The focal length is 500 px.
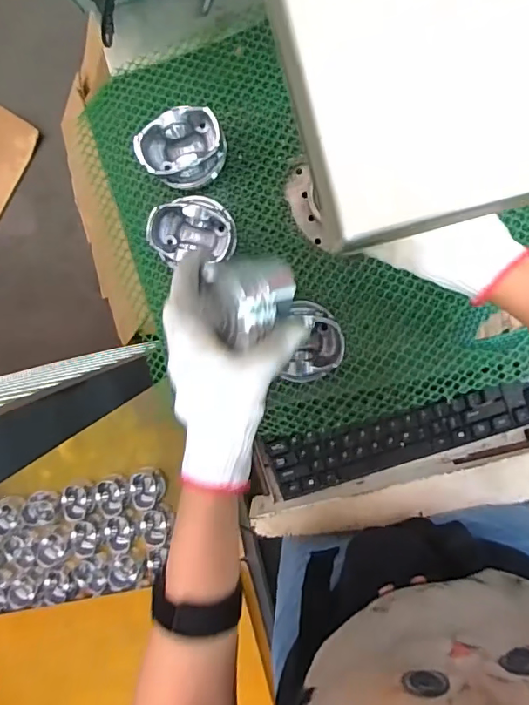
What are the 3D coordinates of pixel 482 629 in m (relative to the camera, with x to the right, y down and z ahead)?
(0.109, 0.137, 0.272)

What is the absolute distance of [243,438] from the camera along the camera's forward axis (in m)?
0.343

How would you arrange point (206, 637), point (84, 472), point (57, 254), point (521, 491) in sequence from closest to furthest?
point (206, 637) < point (521, 491) < point (84, 472) < point (57, 254)

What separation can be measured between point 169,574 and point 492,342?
37.1cm

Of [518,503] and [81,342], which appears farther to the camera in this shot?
[81,342]

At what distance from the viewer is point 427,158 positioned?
13.2 centimetres

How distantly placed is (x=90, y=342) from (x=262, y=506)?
1060 mm

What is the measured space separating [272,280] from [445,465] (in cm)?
38.2

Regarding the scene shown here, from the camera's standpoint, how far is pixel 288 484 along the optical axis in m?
0.640

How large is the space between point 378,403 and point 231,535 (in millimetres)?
241

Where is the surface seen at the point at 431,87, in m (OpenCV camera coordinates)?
(0.045, -0.072, 0.129)

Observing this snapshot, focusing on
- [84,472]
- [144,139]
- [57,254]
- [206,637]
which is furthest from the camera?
[57,254]

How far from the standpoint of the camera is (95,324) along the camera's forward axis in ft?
5.099

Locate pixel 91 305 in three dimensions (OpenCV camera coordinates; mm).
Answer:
(-537, -153, 1528)

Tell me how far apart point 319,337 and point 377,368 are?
70 millimetres

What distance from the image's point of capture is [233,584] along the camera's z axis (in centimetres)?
36.3

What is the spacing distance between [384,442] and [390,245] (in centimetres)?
29.0

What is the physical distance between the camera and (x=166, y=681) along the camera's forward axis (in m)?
0.339

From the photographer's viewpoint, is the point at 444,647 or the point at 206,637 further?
the point at 206,637

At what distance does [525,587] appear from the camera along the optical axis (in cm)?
30.8

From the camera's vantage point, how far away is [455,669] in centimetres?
25.0

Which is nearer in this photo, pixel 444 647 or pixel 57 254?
pixel 444 647

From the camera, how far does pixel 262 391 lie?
341 mm
